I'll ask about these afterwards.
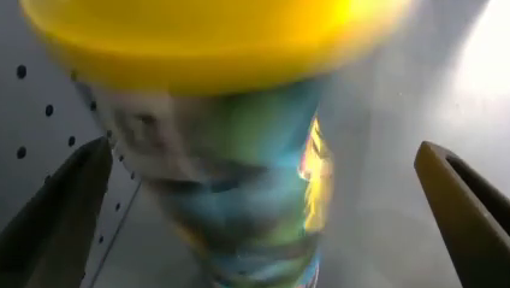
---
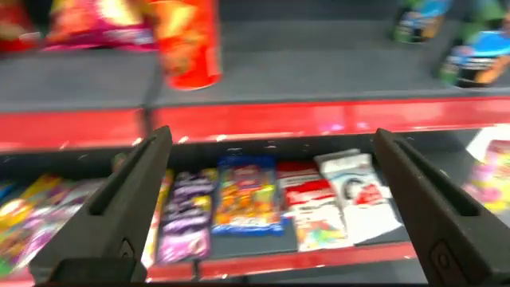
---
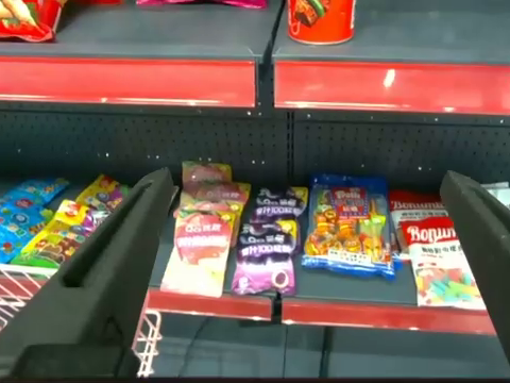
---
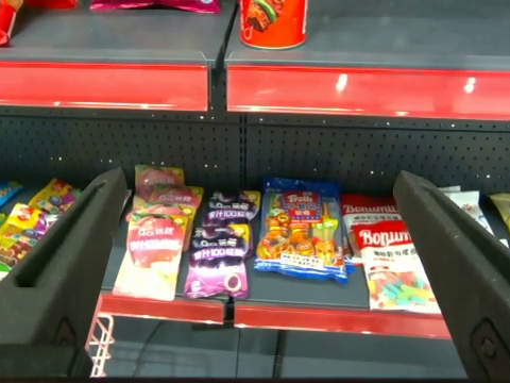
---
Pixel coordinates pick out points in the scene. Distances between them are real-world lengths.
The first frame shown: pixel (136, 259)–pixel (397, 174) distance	19.1 cm.
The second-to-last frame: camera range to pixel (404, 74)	28.4 cm.
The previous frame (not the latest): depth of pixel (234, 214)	67.4 cm.
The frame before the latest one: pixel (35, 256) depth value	67.6 cm.
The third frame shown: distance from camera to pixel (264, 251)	63.0 cm.
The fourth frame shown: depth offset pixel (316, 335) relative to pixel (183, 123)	24.8 cm.
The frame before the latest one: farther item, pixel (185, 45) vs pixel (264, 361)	Pixel (264, 361).
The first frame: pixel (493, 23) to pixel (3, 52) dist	38.0 cm.
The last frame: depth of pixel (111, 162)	74.6 cm.
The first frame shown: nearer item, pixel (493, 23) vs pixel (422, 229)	Pixel (422, 229).
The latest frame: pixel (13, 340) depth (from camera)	6.3 cm.
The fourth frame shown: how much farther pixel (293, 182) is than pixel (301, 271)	15.1 cm.
